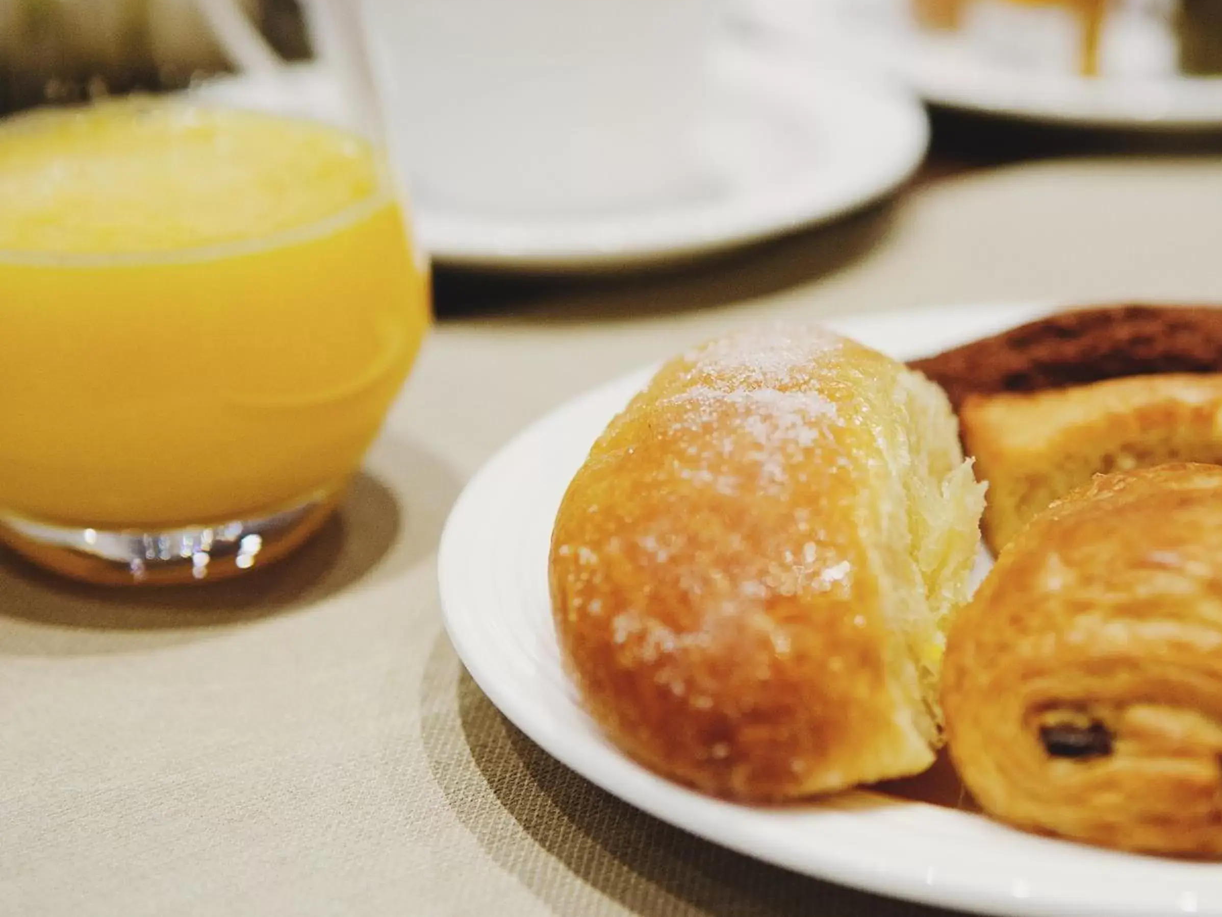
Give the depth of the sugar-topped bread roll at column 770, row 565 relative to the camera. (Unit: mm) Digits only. 332
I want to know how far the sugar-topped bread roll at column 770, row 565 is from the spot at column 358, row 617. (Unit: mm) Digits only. 107
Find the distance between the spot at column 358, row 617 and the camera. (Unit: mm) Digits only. 404
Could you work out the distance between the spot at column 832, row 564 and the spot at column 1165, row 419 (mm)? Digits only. 98
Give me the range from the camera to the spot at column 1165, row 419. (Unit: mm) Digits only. 402
